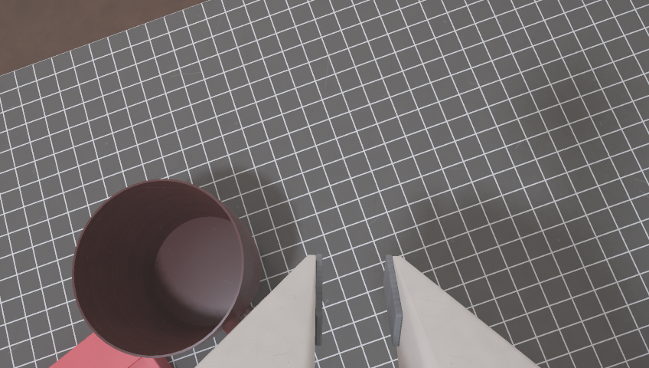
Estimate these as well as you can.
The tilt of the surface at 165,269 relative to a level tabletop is 0 degrees.
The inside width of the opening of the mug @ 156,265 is 8.2cm.
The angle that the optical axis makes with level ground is 78 degrees.
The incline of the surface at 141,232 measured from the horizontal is 83 degrees.
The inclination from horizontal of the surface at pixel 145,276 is 80 degrees.
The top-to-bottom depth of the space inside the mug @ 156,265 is 7.7cm.
